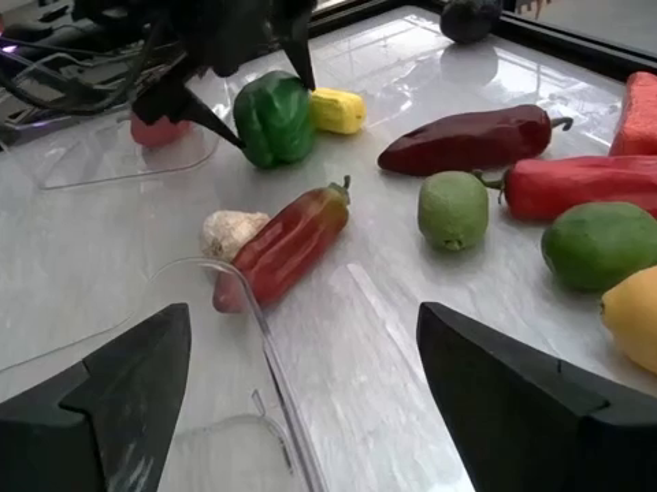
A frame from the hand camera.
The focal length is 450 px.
- Sweeping your eyes across the image from left to right, which do you reach first, the dark red pepper seen at (463, 137) or the red chili seen at (285, 246)?
- The red chili
- To drop the lemon seen at (654, 321) out of the shot soonest, which way should the camera pan, right or left?
- Left
- If pixel rows were numbered from the bottom of the photo upward, which of the red chili seen at (285, 246) or the dark red pepper seen at (463, 137) would sit on a lower-numbered row?
- The red chili
- If the lemon seen at (654, 321) were spun around to face directly away from the dark red pepper seen at (463, 137), which side of the picture would it be facing, left or right?
- Right
- Leave the rightmost of the two items and take the other. Which one gets taken, the red chili seen at (285, 246) or the small green fruit seen at (452, 209)?
- The red chili
- With one ping from a sonar on the camera, would it pick up the echo off the lemon seen at (654, 321) before the one off the red chili seen at (285, 246)?
- Yes
